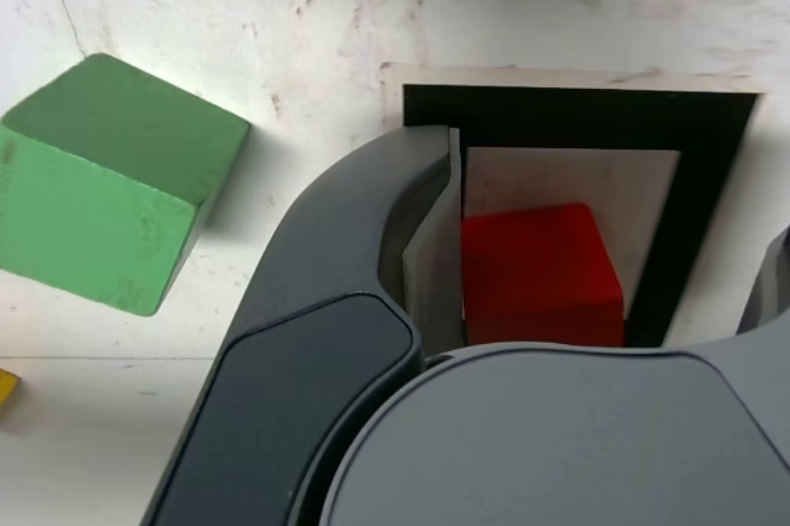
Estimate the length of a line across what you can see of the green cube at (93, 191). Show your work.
Real span ≈ 5.5 cm
Edge pixels: (49, 284), (148, 76)
Apparent span = √((148 - 49)² + (284 - 76)²) = 230 px
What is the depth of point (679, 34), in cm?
13.7
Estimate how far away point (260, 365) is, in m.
0.069
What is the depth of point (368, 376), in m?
0.066
